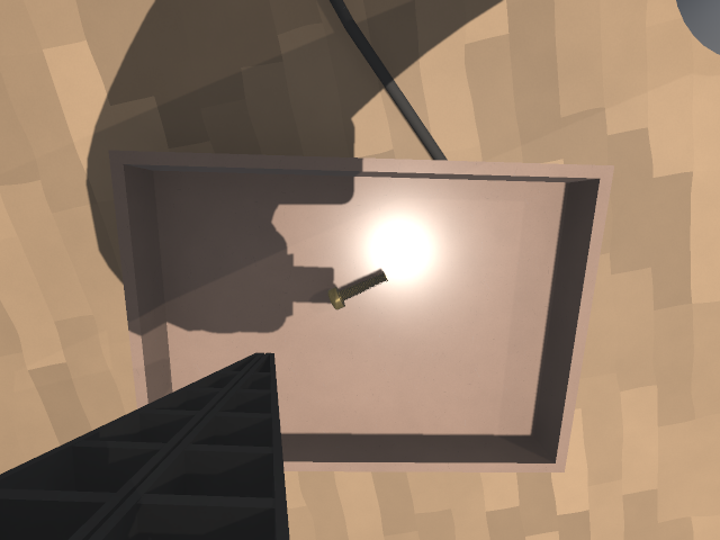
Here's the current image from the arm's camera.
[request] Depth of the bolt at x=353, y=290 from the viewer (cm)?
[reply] 16.0 centimetres
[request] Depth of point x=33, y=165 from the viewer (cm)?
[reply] 15.6 centimetres
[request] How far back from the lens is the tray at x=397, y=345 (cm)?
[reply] 17.5 centimetres
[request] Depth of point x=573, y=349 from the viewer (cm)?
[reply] 15.5 centimetres
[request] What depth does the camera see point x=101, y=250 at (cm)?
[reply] 16.5 centimetres
